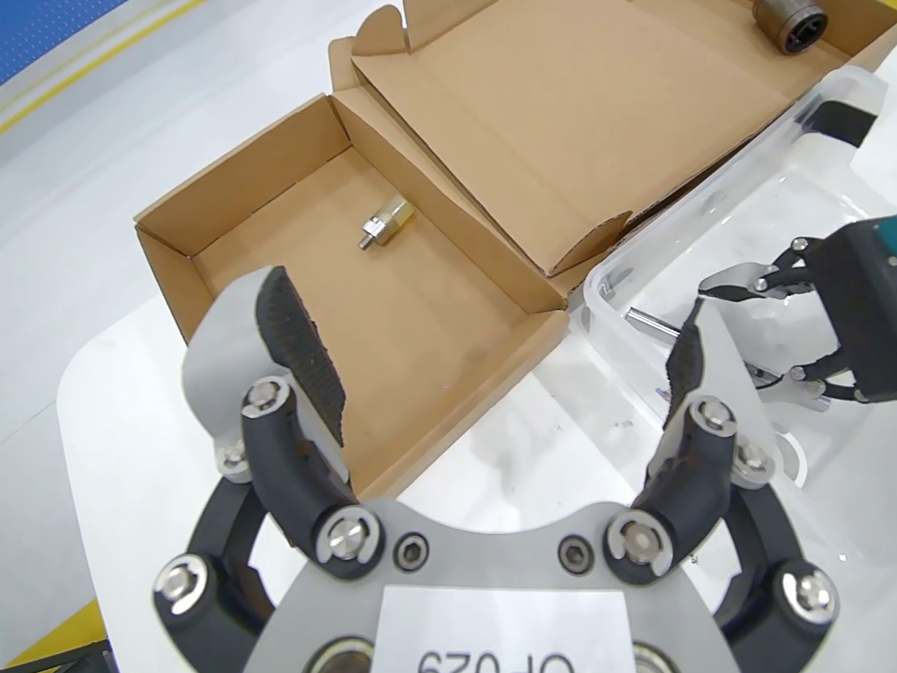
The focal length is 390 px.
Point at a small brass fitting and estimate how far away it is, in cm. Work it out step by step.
Position in the image: (386, 221)
Edge pixels: (360, 248), (407, 201)
Size in the image = √((407 − 360)² + (248 − 201)²) = 66 px
Physical size ≈ 6.1 cm
Depth = focal length × physical size / size in the image = 390 × 6.1 / 66 = 36.0 cm
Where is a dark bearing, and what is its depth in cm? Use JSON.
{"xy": [789, 17], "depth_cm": 39.8}
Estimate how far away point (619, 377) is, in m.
0.294
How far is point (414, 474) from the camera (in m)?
0.252
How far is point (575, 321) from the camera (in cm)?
31.4
